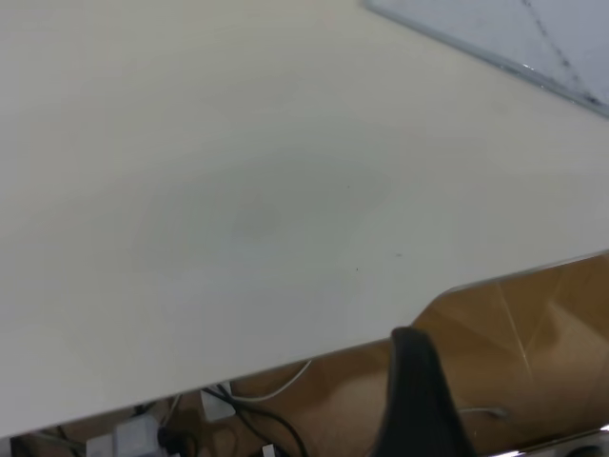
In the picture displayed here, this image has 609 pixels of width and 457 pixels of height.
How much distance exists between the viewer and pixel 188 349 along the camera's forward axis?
44.5 cm

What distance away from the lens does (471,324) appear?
1250mm

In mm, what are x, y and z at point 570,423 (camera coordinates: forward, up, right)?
(1190, -380, 524)

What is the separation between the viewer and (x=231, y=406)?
1194 mm

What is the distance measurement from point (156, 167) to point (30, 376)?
0.619 feet

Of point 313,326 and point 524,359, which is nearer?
point 313,326

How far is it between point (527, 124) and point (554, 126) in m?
0.021

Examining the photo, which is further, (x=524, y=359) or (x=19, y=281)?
(x=524, y=359)

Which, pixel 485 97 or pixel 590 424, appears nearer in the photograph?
pixel 485 97

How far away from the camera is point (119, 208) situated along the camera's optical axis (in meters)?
0.480

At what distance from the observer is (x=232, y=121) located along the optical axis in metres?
0.499

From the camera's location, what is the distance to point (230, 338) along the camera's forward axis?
1.465 feet

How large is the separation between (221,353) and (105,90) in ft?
0.826

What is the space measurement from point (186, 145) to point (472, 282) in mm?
260

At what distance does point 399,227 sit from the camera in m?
0.467

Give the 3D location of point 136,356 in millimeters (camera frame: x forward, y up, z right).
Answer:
(445, -92, -132)

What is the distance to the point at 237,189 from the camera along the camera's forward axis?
0.481 metres

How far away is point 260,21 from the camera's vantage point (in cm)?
52.6

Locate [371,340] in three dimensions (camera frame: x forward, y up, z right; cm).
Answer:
(44.2, -8.0, 4.6)

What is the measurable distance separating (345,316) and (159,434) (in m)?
0.829

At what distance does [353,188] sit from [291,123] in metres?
0.079
